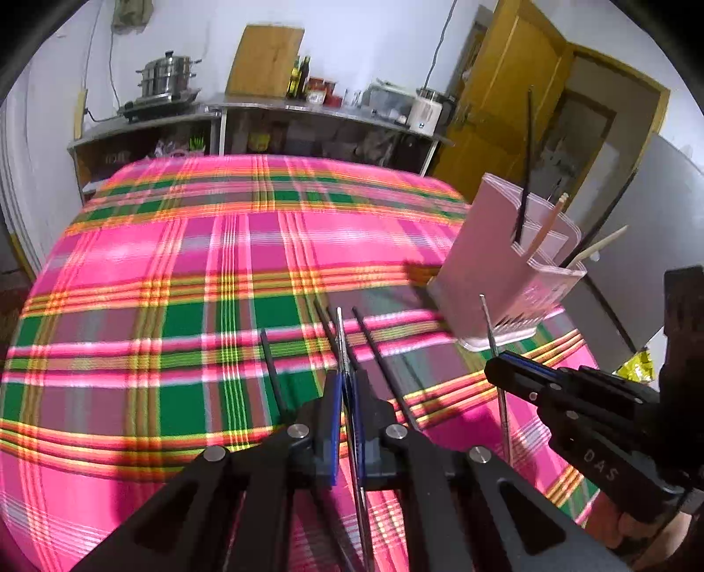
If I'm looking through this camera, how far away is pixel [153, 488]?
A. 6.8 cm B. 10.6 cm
B
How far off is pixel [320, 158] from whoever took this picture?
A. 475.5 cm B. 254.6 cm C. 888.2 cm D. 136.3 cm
D
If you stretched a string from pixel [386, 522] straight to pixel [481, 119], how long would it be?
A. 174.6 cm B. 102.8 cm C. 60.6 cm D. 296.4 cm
A
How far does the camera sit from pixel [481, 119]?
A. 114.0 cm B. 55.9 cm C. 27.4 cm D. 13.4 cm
A
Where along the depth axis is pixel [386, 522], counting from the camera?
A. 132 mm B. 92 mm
A
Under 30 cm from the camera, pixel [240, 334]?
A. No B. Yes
B
